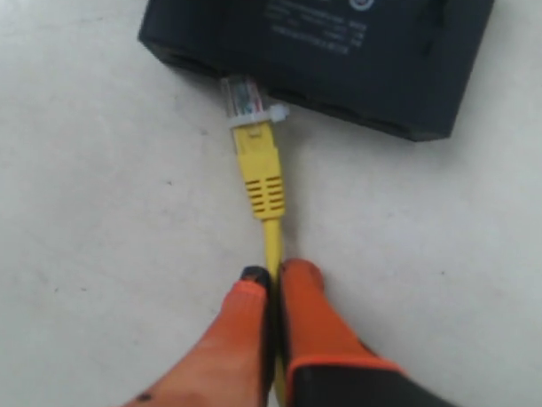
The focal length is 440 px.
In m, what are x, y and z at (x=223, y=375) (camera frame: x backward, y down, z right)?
(-0.070, 0.027, -0.008)

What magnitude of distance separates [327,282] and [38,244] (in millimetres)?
91

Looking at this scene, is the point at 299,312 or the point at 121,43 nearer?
the point at 299,312

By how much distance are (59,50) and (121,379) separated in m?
0.10

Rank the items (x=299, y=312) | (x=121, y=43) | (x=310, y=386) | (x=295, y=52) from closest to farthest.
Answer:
(x=310, y=386), (x=299, y=312), (x=295, y=52), (x=121, y=43)

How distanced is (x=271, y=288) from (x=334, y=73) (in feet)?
0.19

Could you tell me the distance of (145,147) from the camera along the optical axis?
0.14 m

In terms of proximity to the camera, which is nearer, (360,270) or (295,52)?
(295,52)

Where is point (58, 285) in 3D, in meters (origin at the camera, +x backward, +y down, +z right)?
(-0.138, 0.025, -0.066)

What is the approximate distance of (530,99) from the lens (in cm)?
13.9

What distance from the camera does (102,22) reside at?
13.3 cm

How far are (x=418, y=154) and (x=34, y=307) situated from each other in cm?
12.9

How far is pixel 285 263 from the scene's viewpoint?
0.12m

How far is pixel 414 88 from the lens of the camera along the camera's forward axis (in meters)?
0.11

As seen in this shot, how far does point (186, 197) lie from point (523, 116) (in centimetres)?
11.0

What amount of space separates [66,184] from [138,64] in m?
0.04

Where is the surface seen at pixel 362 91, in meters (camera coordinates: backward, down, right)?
(-0.113, -0.029, 0.024)

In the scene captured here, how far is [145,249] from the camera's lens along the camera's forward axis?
138 millimetres

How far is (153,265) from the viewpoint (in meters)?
0.14

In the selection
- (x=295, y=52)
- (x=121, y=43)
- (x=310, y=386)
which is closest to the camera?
(x=310, y=386)

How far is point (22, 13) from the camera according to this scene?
132mm

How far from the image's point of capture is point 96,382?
0.14 meters
